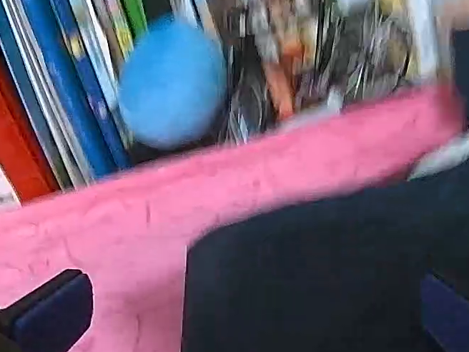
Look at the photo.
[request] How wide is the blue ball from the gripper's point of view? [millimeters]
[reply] 63 mm.
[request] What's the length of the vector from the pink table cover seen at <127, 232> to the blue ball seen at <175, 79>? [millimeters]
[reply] 92 mm.
